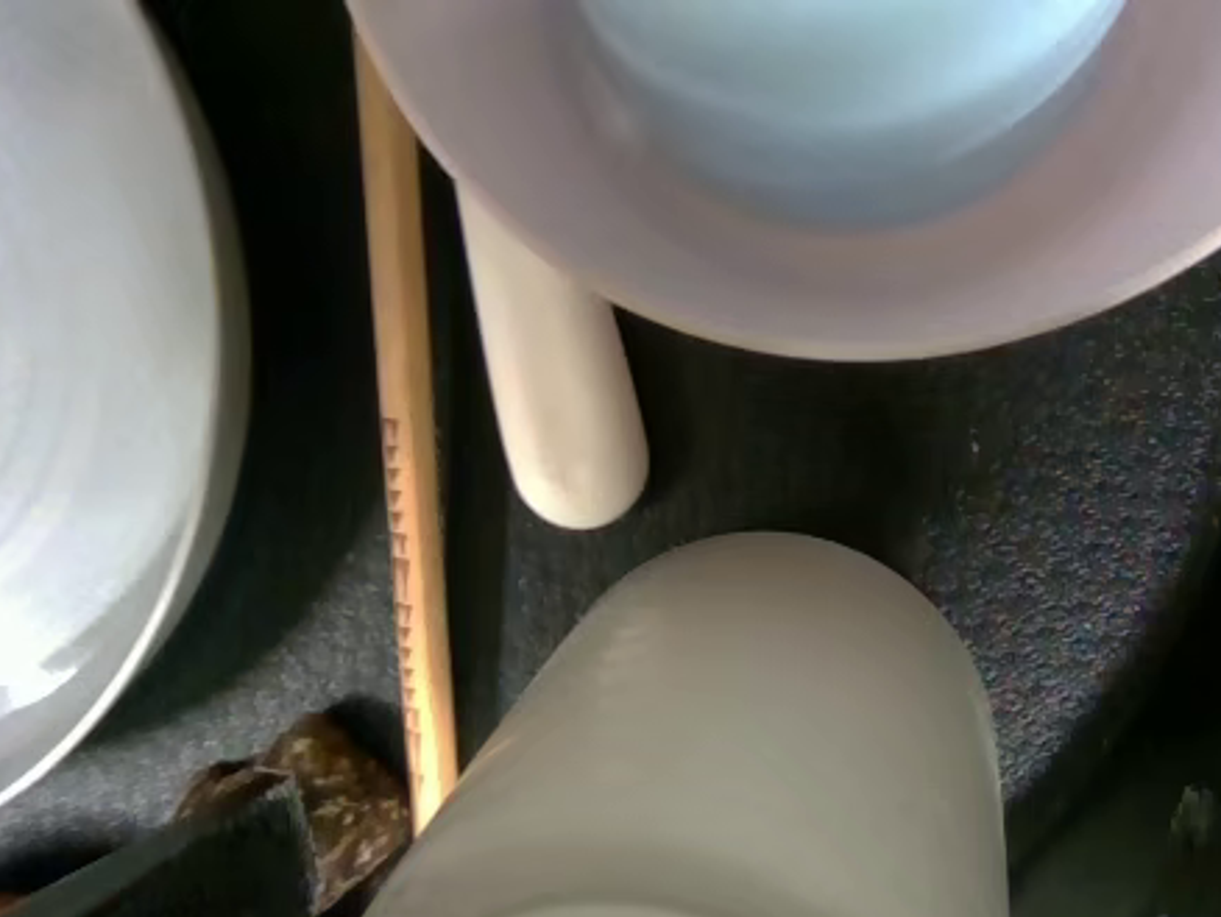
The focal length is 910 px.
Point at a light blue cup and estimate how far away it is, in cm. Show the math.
Pixel: (851, 110)
Edge pixels: (631, 112), (1066, 112)
Span in the image = 1066 - 631 = 435 px
Actual span ≈ 6.4 cm
Depth = focal length × actual span / span in the image = 910 × 6.4 / 435 = 13.4 cm
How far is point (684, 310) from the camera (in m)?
0.097
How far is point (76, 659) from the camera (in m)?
0.160
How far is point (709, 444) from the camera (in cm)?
14.6
